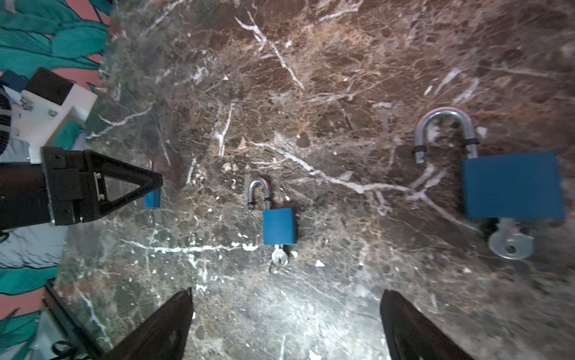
left/right distance from the fingertips to the metal padlock at pixel (280,229)
Tell me briefly.
0.1 in to the left or so.
Tool tip moves 9 in along its heading. Still short of the metal padlock at pixel (280,229) afterwards? Answer yes or no.
No
